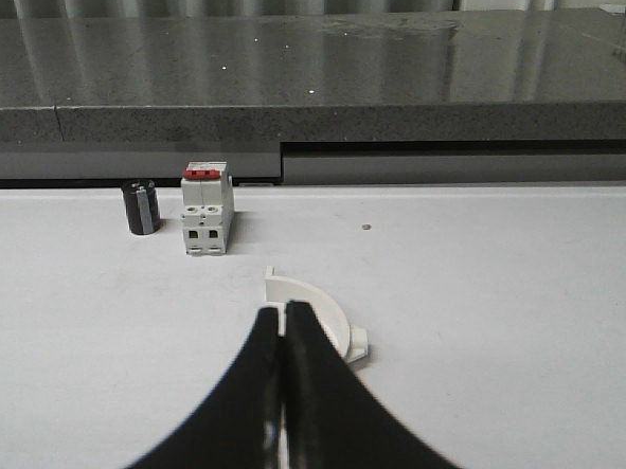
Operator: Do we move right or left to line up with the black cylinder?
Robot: left
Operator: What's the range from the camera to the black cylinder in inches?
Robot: 18.8
